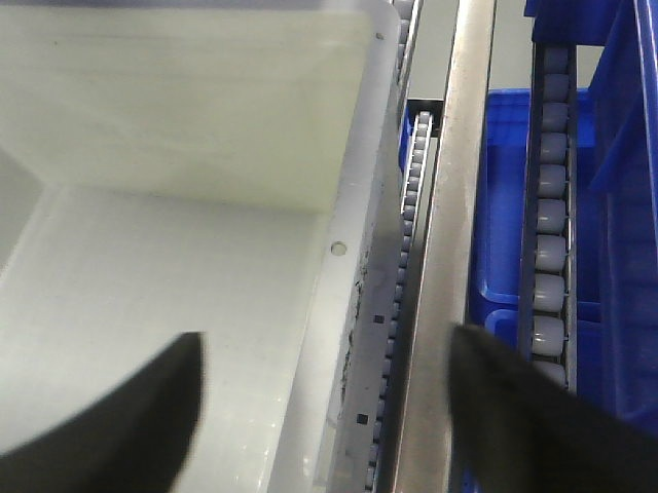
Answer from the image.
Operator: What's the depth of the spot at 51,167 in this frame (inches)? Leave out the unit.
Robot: 19.1
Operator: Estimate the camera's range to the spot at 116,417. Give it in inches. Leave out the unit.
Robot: 3.1
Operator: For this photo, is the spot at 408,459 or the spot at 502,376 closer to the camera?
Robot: spot at 502,376
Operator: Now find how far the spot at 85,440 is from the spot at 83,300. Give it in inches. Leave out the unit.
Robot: 16.3
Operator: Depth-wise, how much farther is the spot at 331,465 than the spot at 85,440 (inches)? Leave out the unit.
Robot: 3.7
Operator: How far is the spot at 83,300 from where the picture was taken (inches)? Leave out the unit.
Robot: 17.5
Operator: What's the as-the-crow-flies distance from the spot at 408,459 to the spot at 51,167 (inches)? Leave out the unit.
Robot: 16.0
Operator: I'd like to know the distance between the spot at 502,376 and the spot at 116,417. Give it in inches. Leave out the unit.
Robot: 2.5
